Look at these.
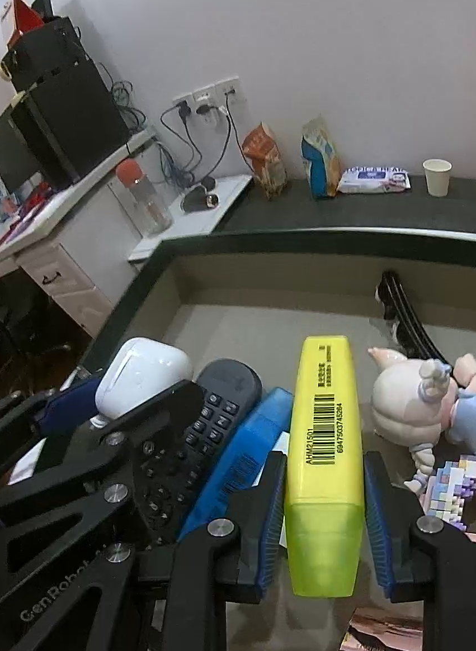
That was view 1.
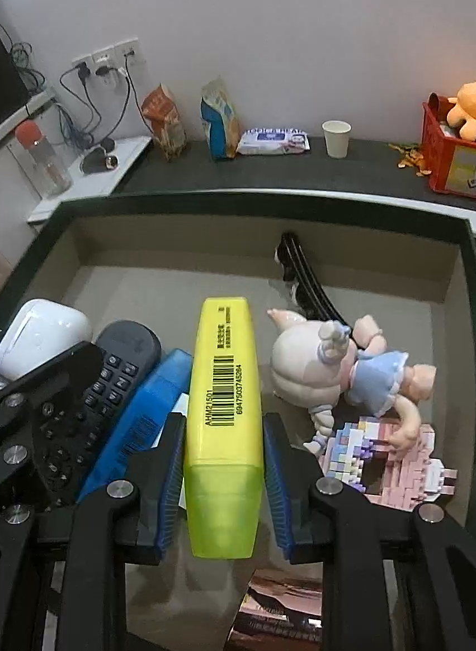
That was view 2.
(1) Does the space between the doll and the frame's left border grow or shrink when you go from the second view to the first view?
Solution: grow
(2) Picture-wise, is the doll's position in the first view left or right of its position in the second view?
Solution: right
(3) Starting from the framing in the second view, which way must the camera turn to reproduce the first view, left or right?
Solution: left
